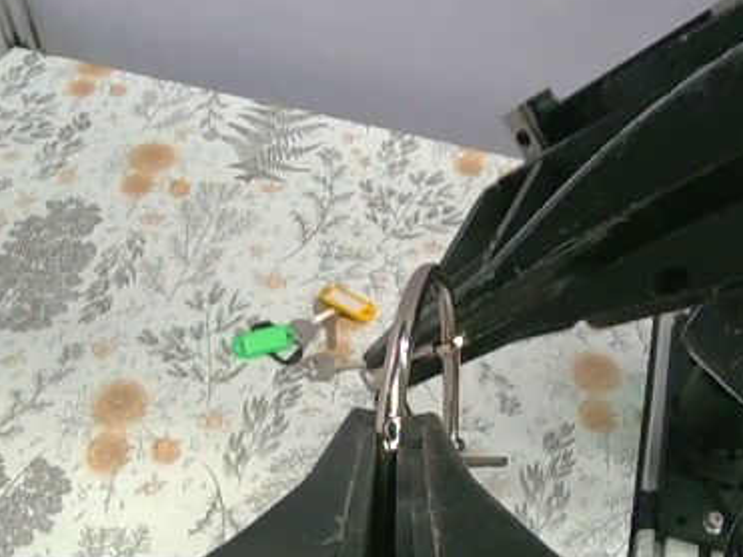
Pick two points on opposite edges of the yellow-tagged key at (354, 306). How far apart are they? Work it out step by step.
Physical size ≈ 4.7 cm
Edges: (323, 291), (375, 317)
Size in pixels = √((375 - 323)² + (317 - 291)²) = 58 px
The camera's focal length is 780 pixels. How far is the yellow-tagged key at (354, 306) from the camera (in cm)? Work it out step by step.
Depth = focal length × physical size / size in pixels = 780 × 4.7 / 58 = 63.2 cm
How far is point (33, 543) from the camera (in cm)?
48.8
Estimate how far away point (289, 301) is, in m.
0.631
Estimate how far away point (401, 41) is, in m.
0.768
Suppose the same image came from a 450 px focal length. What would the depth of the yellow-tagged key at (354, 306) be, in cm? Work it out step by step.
Depth = focal length × physical size / size in pixels = 450 × 4.7 / 58 = 36.5 cm
